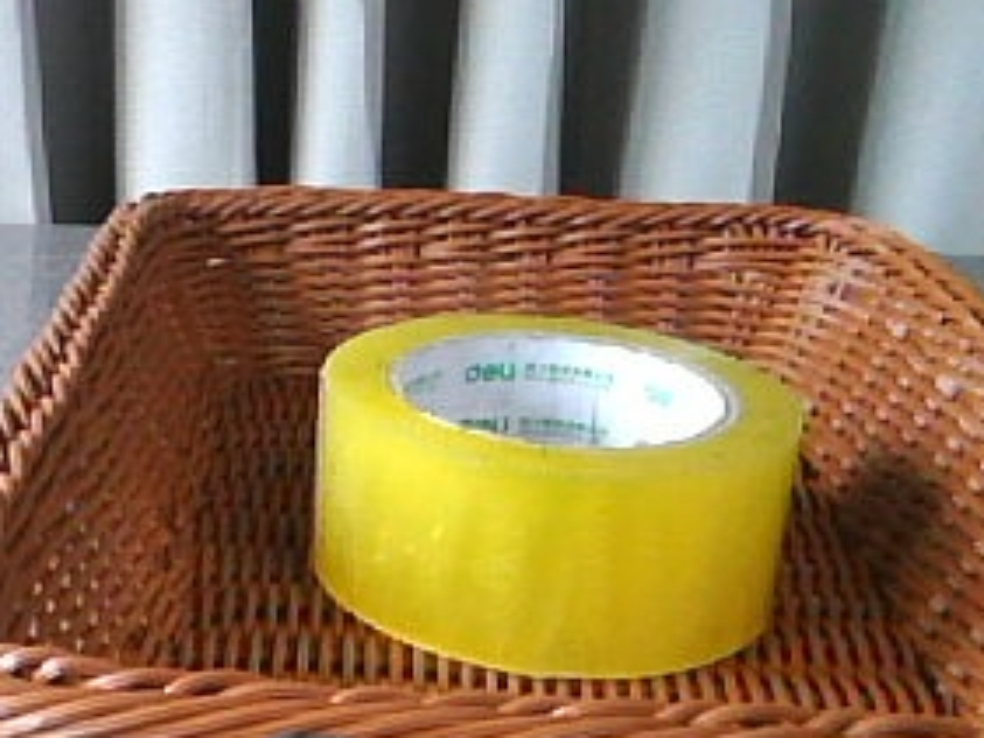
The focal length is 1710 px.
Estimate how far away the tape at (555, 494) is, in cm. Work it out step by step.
Physical size ≈ 10.6 cm
Opposite edges: (319, 460), (783, 533)
Size in the image = sqrt((783 - 319)^2 + (533 - 460)^2) = 470 px
Depth = focal length * physical size / size in the image = 1710 * 10.6 / 470 = 38.6 cm
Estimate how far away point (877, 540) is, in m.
0.44
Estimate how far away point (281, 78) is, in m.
0.78
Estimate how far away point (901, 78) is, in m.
0.75
